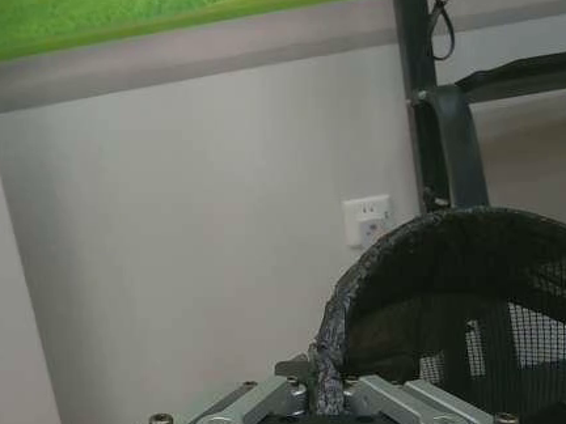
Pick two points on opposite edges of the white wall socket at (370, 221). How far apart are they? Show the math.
Real span ≈ 8.0 cm
Endpoints: (344, 224), (390, 220)
Span in pixels = sqrt((390 - 344)^2 + (224 - 220)^2) = 46 px
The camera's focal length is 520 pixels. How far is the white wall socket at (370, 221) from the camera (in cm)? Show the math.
Distance from the camera = focal length * real span / span in pixels = 520 * 8.0 / 46 = 90.4 cm
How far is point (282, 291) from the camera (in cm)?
94.5
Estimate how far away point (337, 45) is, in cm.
87.6
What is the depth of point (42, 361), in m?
0.707
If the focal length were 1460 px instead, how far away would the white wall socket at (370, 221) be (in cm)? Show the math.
Distance from the camera = focal length * real span / span in pixels = 1460 * 8.0 / 46 = 253.9 cm
